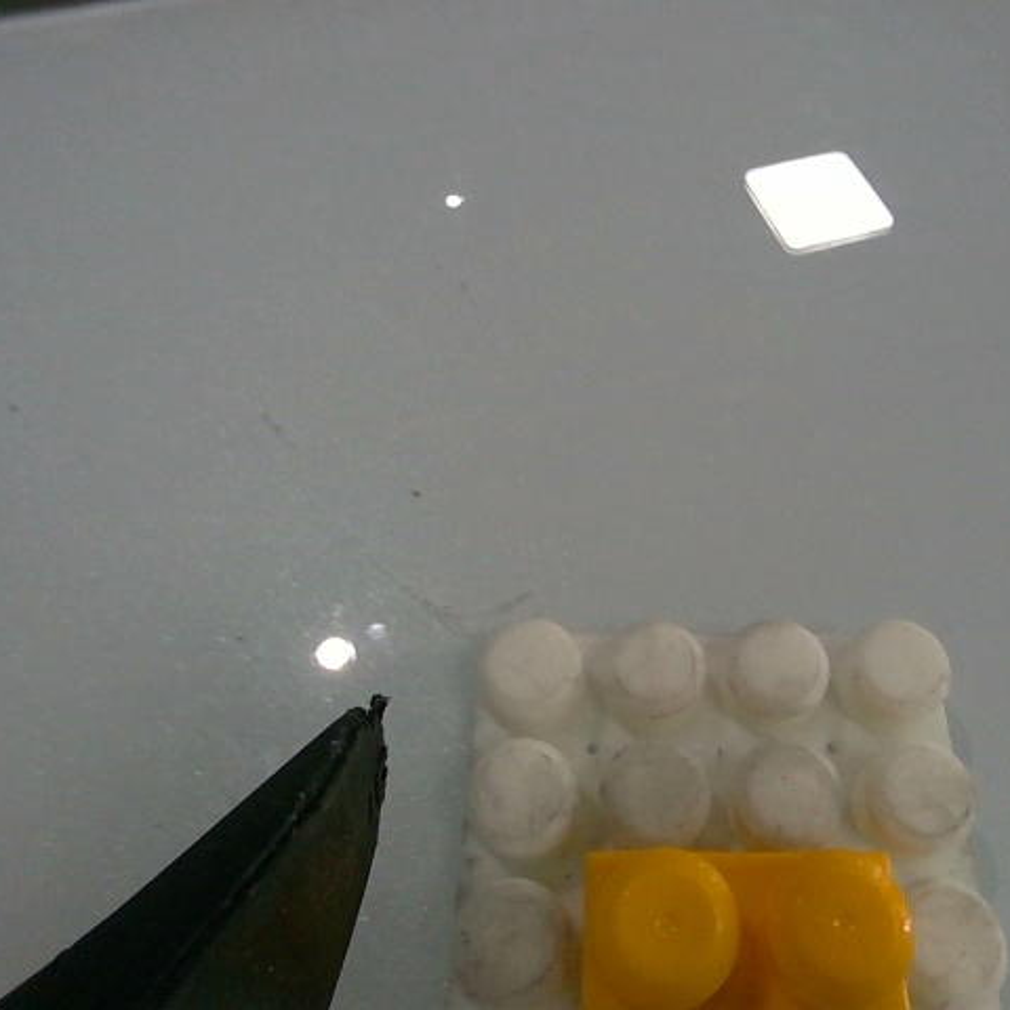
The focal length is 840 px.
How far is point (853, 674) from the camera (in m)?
0.211
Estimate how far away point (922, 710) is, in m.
0.205
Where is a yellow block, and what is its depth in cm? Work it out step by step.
Pixel: (735, 926)
Endpoints: (586, 928), (910, 928)
Span in the image = 910 − 586 = 324 px
True span ≈ 5.7 cm
Depth = focal length × true span / span in the image = 840 × 5.7 / 324 = 14.8 cm
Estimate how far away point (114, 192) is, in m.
0.366
